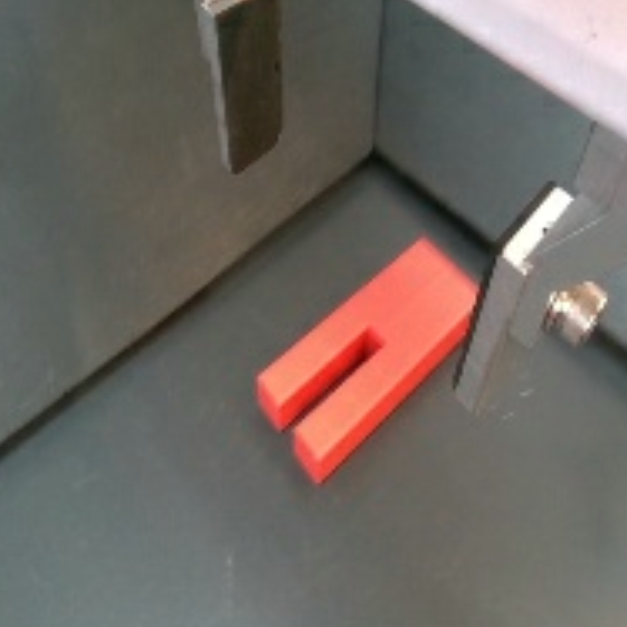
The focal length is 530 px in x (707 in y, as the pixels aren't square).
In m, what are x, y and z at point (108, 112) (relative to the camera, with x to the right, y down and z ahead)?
(-0.089, -0.065, 0.232)

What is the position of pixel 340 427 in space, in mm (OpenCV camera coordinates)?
(11, 34, 205)

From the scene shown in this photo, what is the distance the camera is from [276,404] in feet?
0.70

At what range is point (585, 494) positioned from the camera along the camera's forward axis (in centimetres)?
20.7

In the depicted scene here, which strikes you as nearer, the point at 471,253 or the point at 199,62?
the point at 199,62

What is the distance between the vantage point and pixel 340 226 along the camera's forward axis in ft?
0.94

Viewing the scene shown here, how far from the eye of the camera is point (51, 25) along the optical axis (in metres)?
0.22

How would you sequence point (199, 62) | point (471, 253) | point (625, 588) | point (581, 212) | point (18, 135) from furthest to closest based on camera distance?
point (471, 253)
point (199, 62)
point (18, 135)
point (625, 588)
point (581, 212)

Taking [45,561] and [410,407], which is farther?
[410,407]

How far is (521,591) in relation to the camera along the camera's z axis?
188mm

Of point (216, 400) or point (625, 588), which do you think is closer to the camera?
point (625, 588)

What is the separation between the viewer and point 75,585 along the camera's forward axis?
0.19 meters

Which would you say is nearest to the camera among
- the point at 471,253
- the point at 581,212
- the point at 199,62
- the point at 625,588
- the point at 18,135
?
the point at 581,212

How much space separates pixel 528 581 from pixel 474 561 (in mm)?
20

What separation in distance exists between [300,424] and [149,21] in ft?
0.50

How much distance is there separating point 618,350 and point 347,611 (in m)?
0.15

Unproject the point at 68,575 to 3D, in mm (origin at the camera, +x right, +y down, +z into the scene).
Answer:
(-91, 73, 190)

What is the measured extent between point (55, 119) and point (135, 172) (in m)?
0.04

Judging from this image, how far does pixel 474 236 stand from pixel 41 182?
209 millimetres

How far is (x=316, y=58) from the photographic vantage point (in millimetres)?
287

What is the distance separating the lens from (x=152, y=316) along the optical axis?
241 mm

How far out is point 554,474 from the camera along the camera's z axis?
0.696ft

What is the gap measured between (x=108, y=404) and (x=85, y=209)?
6.3 centimetres
